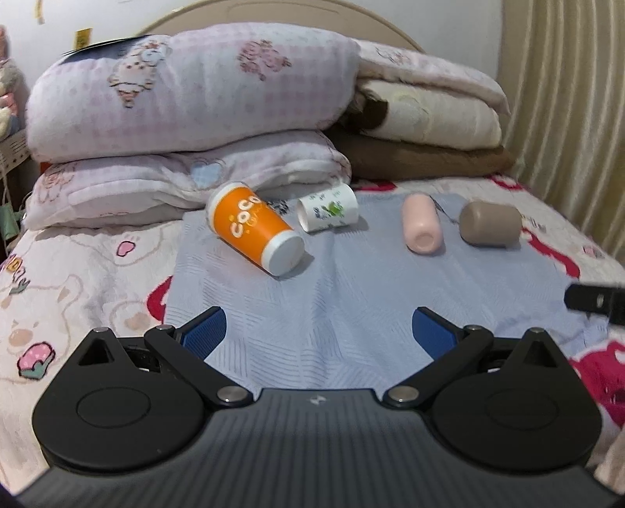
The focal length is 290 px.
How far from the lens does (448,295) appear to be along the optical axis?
35.5cm

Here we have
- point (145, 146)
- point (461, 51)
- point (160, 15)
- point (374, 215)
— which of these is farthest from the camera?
point (461, 51)

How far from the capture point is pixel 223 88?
393 millimetres

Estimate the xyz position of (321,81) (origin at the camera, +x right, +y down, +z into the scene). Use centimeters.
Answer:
(0.8, -27.7, 44.6)

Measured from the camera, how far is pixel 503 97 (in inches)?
27.71

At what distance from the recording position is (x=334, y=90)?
470mm

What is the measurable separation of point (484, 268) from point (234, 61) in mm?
513

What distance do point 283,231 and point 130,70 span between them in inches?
14.19

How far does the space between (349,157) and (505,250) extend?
0.400m

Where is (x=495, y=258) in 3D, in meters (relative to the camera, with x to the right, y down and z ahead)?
(0.307, 0.026, 0.432)

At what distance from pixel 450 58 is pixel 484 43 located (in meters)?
0.265

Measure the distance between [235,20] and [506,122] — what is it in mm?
1271

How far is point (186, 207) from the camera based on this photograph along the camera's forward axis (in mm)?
482

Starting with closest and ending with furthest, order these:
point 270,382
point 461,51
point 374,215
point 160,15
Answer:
1. point 270,382
2. point 374,215
3. point 160,15
4. point 461,51

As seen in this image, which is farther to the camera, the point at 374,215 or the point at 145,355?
the point at 374,215

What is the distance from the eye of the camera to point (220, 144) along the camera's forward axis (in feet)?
1.567

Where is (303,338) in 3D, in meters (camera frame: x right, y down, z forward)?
(-0.013, 0.096, 0.284)

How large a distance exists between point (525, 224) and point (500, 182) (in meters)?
0.250

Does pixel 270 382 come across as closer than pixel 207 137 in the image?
Yes

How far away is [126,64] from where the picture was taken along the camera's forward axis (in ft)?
1.070

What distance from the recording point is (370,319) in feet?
1.042

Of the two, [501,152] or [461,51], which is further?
[461,51]

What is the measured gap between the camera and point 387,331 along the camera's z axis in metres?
0.304
